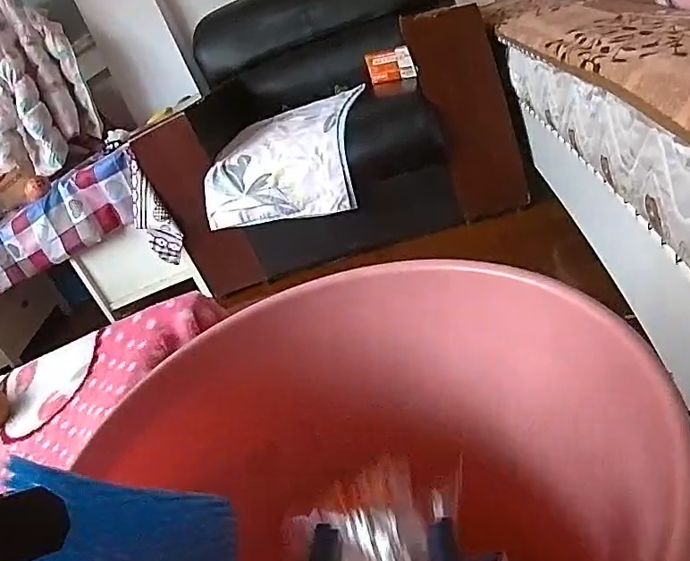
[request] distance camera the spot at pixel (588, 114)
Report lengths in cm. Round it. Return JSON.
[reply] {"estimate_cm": 71}
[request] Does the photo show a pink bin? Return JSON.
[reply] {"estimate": true}
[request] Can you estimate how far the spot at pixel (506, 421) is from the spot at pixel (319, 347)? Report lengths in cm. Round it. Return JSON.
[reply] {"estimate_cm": 9}
